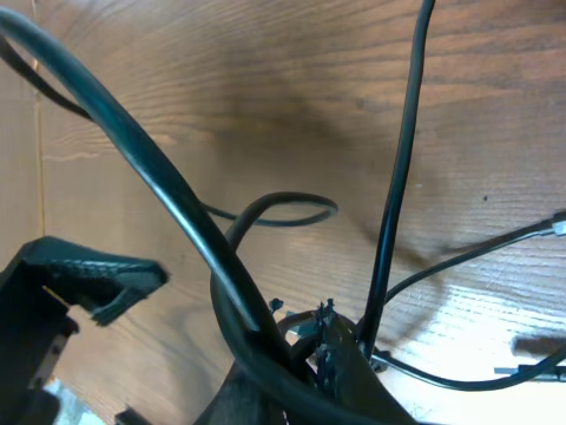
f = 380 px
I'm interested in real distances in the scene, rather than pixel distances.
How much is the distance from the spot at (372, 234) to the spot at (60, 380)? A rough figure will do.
80 centimeters.
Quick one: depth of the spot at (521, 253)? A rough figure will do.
21 centimeters.
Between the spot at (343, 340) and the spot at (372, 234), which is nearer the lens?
The spot at (343, 340).
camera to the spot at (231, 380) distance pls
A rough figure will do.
7 centimeters.
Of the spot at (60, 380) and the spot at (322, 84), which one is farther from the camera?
The spot at (60, 380).
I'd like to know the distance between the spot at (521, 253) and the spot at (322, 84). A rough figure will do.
18 centimeters.
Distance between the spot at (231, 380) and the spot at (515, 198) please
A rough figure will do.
21 centimeters.
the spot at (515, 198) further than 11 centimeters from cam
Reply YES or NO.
YES.
